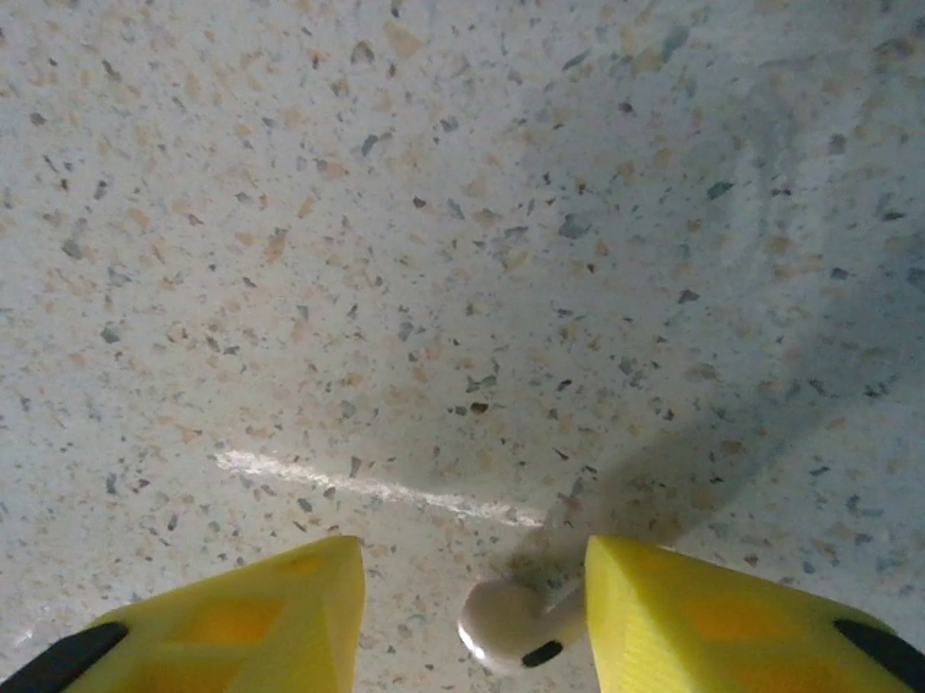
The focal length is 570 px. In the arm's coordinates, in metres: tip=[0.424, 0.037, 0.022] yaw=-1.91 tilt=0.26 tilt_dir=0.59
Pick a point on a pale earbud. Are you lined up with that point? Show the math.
Pale earbud: at (508, 633)
Spot straight below the gripper: (485, 522)
Offset right in the image ≈ 0.006 m
Offset up in the image ≈ -0.014 m
Image right, in the arm's axes = (cos(yaw), sin(yaw)) = (cos(-1.91), sin(-1.91)) = (-0.333, -0.943)
Image up, in the arm's axes = (-sin(yaw), cos(yaw)) = (0.943, -0.333)
Move = offset right × image right + offset up × image up = 0.006 × (-0.333, -0.943) + (-0.014) × (0.943, -0.333) = (-0.015, -0.001) m
New position = tip + move = (0.424, 0.037) + (-0.015, -0.001) = (0.409, 0.036) m
Distance to move = √((-0.015)² + (-0.001)²) = 0.015 m
Lined up (within 0.02 m)? 0.015 < 0.02, so yes
